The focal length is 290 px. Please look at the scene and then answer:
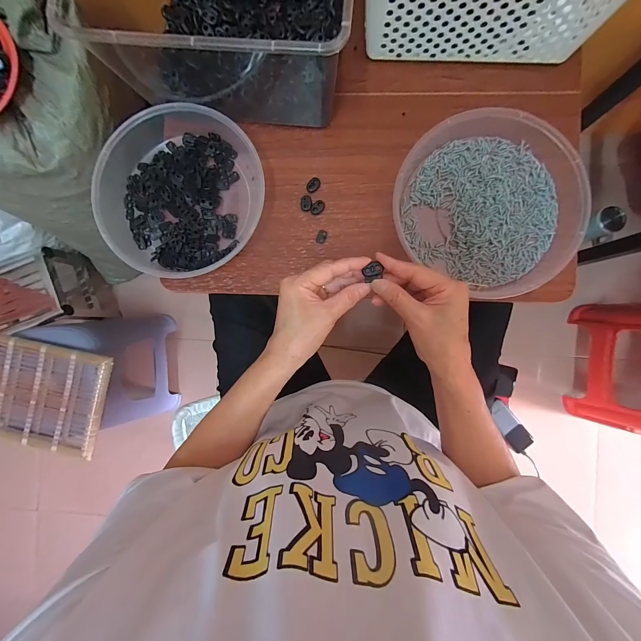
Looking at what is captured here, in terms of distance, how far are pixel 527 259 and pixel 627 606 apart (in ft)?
1.14

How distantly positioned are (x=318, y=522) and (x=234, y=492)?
7.8cm

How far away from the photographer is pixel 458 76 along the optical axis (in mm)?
408

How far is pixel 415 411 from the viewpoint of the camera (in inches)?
17.33

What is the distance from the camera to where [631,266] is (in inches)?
37.82

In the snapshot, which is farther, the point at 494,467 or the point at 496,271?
the point at 496,271

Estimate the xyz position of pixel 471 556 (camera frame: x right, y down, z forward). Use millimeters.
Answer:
(102, 160, 198)

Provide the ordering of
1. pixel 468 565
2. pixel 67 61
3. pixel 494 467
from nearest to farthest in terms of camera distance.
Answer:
pixel 468 565 → pixel 494 467 → pixel 67 61

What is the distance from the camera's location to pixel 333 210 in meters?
0.42

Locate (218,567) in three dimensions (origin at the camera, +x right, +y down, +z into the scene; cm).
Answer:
(-6.2, 15.1, 17.9)

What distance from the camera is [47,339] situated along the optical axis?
0.67 metres

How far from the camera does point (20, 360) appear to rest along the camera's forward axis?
2.230 feet

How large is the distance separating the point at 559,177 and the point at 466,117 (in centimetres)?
14.5

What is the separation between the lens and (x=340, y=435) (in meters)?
0.31

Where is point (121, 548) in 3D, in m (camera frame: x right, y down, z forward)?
(-0.131, 0.150, 0.192)

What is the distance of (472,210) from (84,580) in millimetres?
507

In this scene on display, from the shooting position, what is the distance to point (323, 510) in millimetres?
215

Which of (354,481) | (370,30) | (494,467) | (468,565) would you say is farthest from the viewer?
(370,30)

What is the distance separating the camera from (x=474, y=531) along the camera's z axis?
222mm

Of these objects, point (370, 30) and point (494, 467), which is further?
point (370, 30)

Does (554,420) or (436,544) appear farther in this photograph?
(554,420)

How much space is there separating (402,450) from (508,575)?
10.5 centimetres

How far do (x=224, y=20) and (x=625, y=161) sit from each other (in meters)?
1.11
